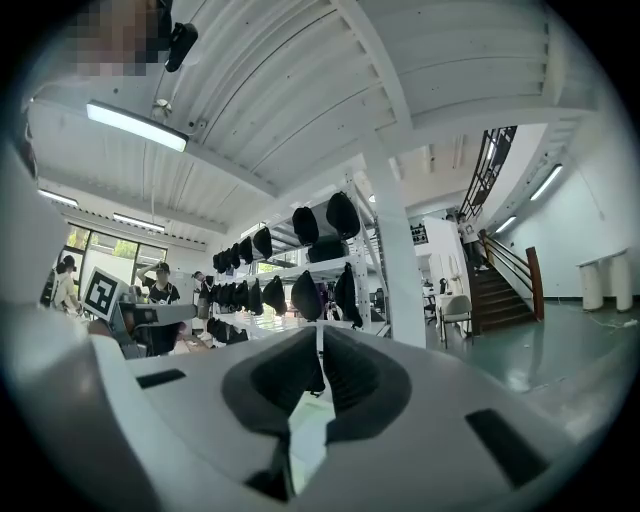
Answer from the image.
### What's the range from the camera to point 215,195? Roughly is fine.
Point 215,195 sits about 220 cm away.

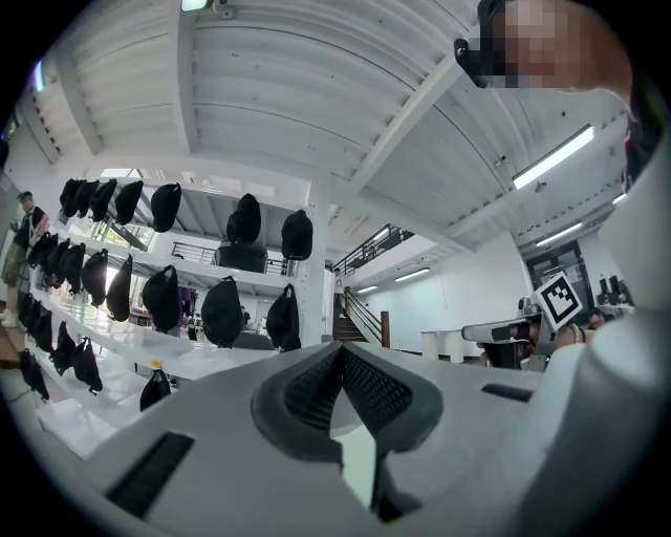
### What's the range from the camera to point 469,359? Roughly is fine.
Point 469,359 sits about 245 cm away.

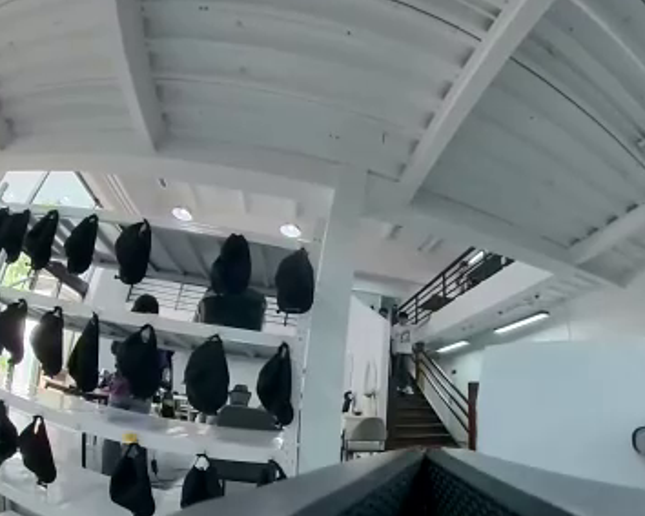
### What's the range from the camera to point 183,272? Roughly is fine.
Point 183,272 sits about 171 cm away.

